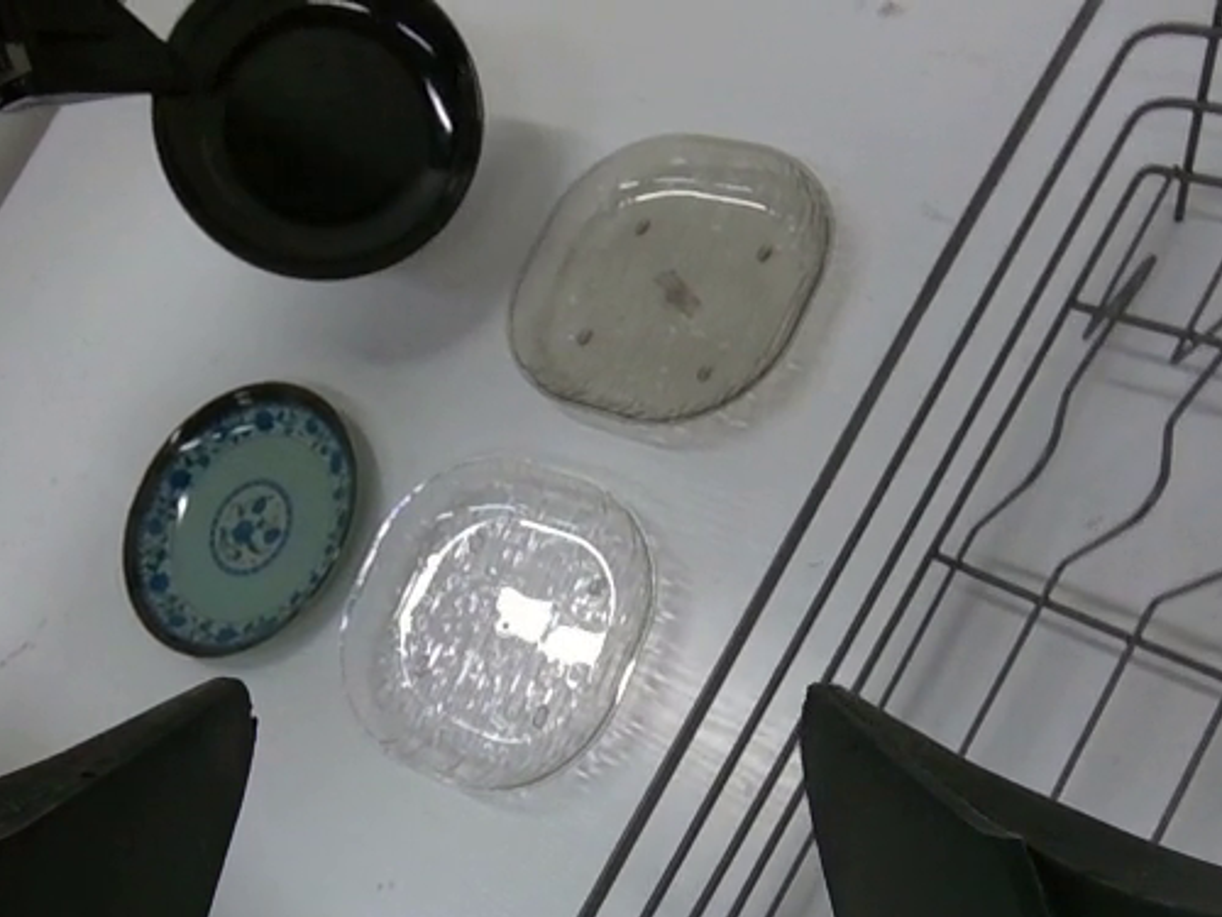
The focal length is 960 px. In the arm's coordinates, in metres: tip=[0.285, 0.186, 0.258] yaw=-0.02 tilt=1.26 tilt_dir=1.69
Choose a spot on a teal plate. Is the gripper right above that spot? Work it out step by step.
Teal plate: pixel (240, 512)
Going straight down, the gripper lands at: (805, 840)
Offset right in the picture ≈ -0.279 m
Offset up in the picture ≈ 0.177 m
Picture right, in the arm's axes = (cos(yaw), sin(yaw)) = (cos(-0.02), sin(-0.02)) = (1.000, -0.020)
Picture up, in the arm's axes = (-sin(yaw), cos(yaw)) = (0.020, 1.000)
Move = offset right × picture right + offset up × picture up = -0.279 × (1.000, -0.020) + 0.177 × (0.020, 1.000) = (-0.275, 0.183) m
Target = tip + move = (0.285, 0.186) + (-0.275, 0.183) = (0.010, 0.369) m
Length of the move = √((-0.275)² + 0.183²) = 0.330 m
Lined up (within 0.02 m)? 0.330 ≥ 0.02, so no
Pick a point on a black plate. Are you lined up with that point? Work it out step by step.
Black plate: pixel (323, 145)
Going straight down, the gripper lands at: (805, 840)
Offset right in the picture ≈ -0.177 m
Offset up in the picture ≈ 0.313 m
Picture right, in the arm's axes = (cos(yaw), sin(yaw)) = (cos(-0.02), sin(-0.02)) = (1.000, -0.020)
Picture up, in the arm's axes = (-sin(yaw), cos(yaw)) = (0.020, 1.000)
Move = offset right × picture right + offset up × picture up = -0.177 × (1.000, -0.020) + 0.313 × (0.020, 1.000) = (-0.171, 0.317) m
Target = tip + move = (0.285, 0.186) + (-0.171, 0.317) = (0.114, 0.503) m
Length of the move = √((-0.171)² + 0.317²) = 0.360 m
Lined up (within 0.02 m)? 0.360 ≥ 0.02, so no
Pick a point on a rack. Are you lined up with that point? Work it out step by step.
Rack: pixel (1052, 551)
Going straight down, the gripper lands at: (805, 840)
Offset right in the picture ≈ 0.099 m
Offset up in the picture ≈ 0.098 m
Picture right, in the arm's axes = (cos(yaw), sin(yaw)) = (cos(-0.02), sin(-0.02)) = (1.000, -0.020)
Picture up, in the arm's axes = (-sin(yaw), cos(yaw)) = (0.020, 1.000)
Move = offset right × picture right + offset up × picture up = 0.099 × (1.000, -0.020) + 0.098 × (0.020, 1.000) = (0.101, 0.096) m
Target = tip + move = (0.285, 0.186) + (0.101, 0.096) = (0.386, 0.282) m
Length of the move = √(0.101² + 0.096²) = 0.139 m
Lined up (within 0.02 m)? 0.139 ≥ 0.02, so no
